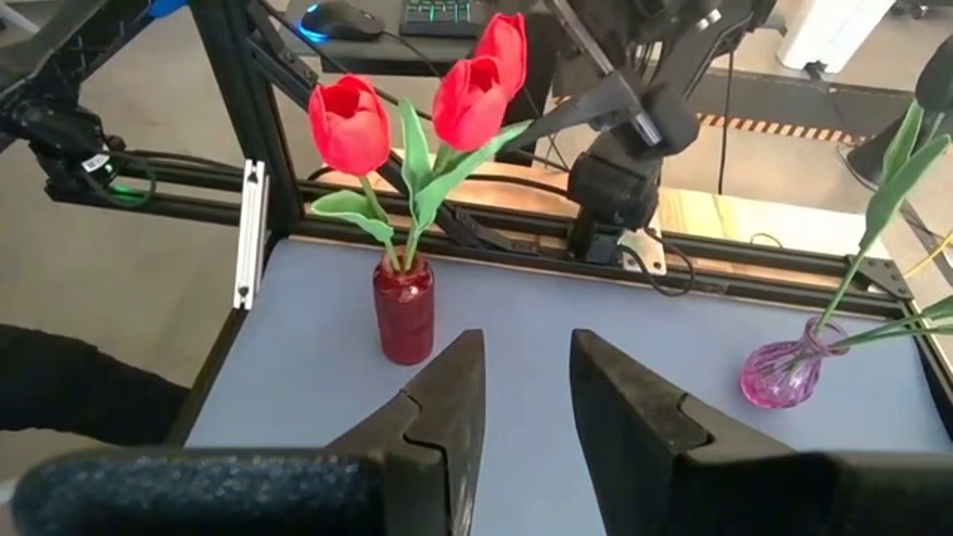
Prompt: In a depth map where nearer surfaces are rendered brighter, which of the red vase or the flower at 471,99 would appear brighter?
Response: the flower

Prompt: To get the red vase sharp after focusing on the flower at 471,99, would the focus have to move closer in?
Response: no

